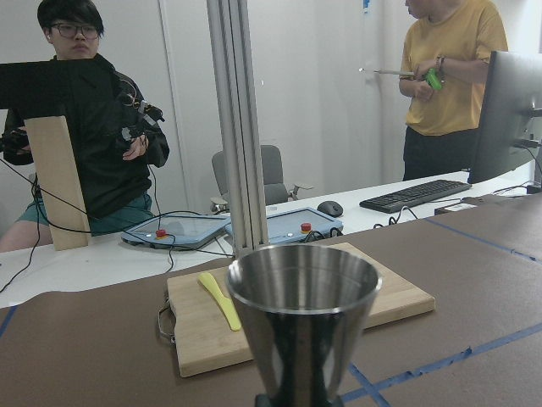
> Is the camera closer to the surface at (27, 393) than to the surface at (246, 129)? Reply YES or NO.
YES
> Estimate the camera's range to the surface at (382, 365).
about 16.6 inches
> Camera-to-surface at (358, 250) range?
about 27.1 inches
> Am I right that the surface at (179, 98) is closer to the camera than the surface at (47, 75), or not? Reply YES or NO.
NO
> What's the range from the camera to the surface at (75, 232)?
about 47.3 inches
